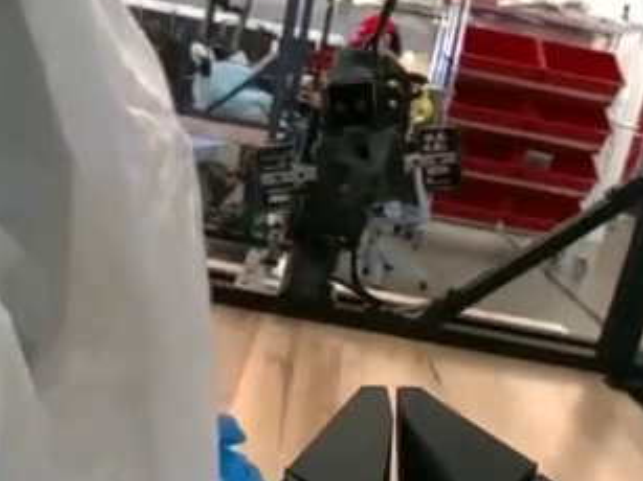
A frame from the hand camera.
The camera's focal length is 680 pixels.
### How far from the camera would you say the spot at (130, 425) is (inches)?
~7.7 inches

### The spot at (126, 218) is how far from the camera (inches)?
~7.0 inches

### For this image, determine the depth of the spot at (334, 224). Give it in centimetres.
~76.5 centimetres

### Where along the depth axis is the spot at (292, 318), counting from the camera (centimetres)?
~76.1 centimetres

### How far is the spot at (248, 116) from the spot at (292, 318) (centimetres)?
~171.8 centimetres

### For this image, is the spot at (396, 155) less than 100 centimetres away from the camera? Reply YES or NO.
YES

